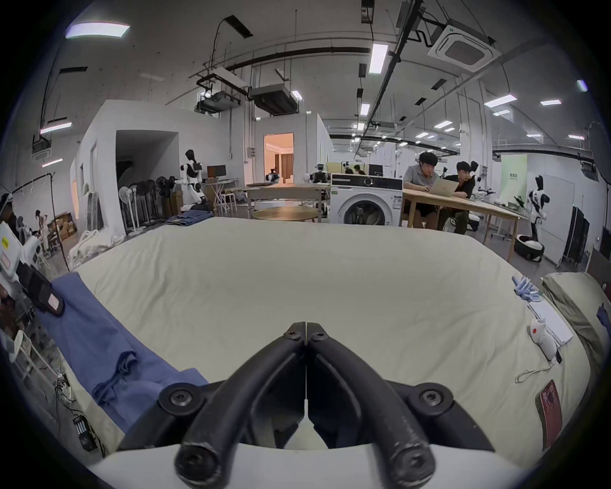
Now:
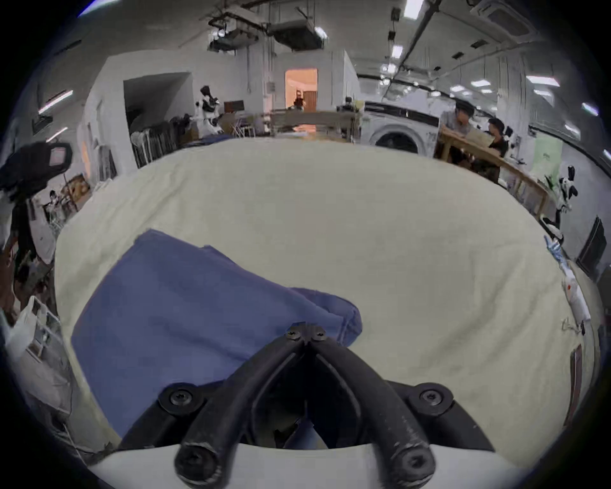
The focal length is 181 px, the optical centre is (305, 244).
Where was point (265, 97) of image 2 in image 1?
[245, 163]
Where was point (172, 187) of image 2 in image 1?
[157, 285]
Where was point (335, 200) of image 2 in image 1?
[287, 315]
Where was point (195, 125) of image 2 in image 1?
[179, 188]
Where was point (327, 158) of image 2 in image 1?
[291, 255]
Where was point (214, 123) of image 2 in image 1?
[197, 189]
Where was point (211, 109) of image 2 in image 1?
[194, 174]
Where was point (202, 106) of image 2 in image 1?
[187, 171]
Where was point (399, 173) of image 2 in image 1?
[354, 265]
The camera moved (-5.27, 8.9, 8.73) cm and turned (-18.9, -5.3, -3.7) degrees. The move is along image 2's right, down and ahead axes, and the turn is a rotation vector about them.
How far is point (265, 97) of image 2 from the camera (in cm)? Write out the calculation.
Same point in image 1: (245, 163)
Lens distortion: too large to triangulate
Estimated depth ≈ 439.9 cm
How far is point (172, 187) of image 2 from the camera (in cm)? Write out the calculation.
Same point in image 1: (157, 285)
Lens distortion: too large to triangulate
Estimated depth ≈ 34.1 cm
